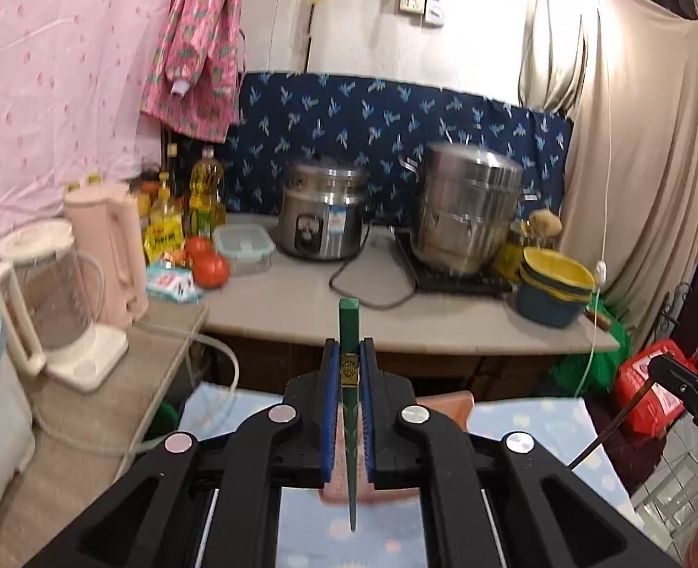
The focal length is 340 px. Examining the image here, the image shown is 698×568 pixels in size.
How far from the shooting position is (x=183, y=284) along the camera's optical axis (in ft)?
2.221

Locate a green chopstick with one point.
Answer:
[348,327]

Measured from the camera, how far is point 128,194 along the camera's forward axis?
1.471ft

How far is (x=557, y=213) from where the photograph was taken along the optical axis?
103.4 centimetres

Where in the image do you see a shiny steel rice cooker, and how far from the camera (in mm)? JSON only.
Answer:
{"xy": [325, 212], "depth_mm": 850}

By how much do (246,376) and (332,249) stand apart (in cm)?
41.5

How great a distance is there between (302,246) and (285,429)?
0.833 metres

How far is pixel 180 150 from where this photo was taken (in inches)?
40.22

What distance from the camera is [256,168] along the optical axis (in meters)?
1.097

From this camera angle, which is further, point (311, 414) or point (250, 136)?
point (250, 136)

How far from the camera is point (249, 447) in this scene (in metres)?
0.066

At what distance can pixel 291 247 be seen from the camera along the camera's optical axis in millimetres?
906

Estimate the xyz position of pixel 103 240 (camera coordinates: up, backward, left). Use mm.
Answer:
(62, -444, 400)

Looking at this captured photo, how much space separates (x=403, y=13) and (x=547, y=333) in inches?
44.57

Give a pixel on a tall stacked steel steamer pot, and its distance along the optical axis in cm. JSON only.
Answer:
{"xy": [470, 212], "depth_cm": 76.5}

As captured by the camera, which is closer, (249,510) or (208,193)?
(249,510)

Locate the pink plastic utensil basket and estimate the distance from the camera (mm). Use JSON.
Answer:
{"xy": [451, 404], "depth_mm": 398}

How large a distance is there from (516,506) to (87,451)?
18.97 inches

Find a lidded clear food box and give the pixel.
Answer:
[243,245]

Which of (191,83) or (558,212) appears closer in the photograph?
(191,83)

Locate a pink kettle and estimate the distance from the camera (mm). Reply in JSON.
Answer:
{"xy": [109, 244], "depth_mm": 452}

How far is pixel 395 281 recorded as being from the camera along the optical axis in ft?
2.960

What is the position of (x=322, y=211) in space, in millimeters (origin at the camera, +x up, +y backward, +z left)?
(183, -848, 68)
